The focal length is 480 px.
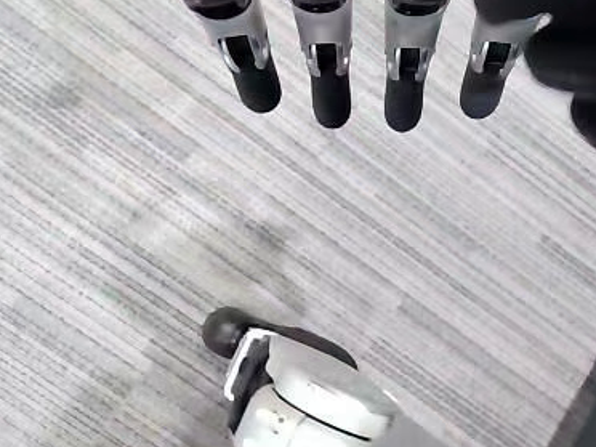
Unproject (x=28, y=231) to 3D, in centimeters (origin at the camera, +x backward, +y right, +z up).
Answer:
(-61.4, -29.5, -1.0)

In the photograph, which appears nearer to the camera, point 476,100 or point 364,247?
point 476,100

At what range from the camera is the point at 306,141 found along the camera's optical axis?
2.120 feet

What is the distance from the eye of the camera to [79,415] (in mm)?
579

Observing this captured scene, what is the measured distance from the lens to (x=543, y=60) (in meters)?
0.07

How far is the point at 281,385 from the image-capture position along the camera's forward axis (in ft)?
0.99

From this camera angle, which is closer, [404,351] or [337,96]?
[337,96]

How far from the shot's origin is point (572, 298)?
62.0cm

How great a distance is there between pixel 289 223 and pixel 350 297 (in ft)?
0.39

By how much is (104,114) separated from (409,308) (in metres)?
0.44

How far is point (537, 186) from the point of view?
0.65m

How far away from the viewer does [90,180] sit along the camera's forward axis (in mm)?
627

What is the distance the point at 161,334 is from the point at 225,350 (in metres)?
0.08

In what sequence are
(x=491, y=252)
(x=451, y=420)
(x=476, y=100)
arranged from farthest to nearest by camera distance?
(x=491, y=252), (x=451, y=420), (x=476, y=100)

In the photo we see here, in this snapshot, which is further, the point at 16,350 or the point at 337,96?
the point at 16,350

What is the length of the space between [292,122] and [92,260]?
11.27 inches

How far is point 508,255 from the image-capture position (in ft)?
2.06

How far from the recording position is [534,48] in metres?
0.07

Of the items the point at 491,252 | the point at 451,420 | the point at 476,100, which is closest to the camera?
the point at 476,100

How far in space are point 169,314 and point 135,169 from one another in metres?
0.18

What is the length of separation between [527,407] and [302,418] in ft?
1.44

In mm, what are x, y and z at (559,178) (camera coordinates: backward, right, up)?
(-656, 378, 66)

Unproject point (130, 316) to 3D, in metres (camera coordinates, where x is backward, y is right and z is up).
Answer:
(-0.599, -0.185, -0.107)
